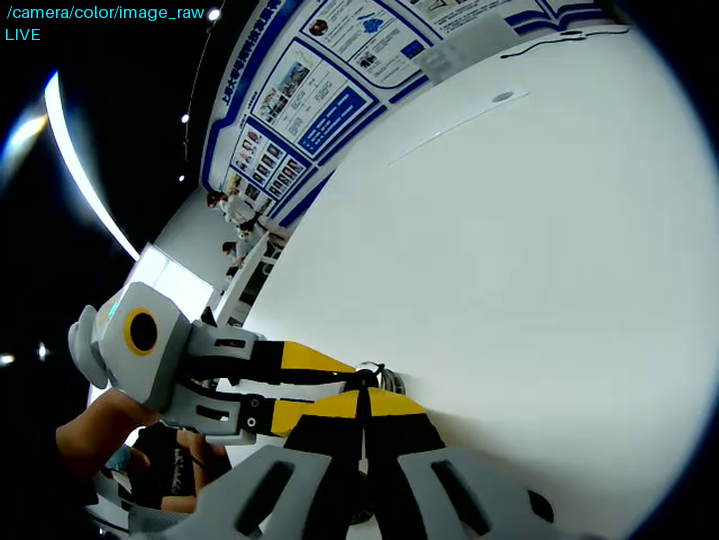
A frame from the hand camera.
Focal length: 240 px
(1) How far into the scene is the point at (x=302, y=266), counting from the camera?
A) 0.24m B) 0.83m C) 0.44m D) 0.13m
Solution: C)
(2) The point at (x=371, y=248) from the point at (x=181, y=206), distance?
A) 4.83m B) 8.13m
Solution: A)
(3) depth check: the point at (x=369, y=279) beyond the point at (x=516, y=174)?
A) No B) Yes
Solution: B)
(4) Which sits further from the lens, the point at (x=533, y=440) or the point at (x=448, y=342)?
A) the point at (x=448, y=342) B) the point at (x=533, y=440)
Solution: A)
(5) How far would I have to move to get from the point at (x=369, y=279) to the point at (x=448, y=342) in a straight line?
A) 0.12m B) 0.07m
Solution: A)
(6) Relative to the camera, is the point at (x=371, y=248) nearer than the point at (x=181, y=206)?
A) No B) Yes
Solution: B)
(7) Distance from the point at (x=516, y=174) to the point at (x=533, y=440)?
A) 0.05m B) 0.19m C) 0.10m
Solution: B)
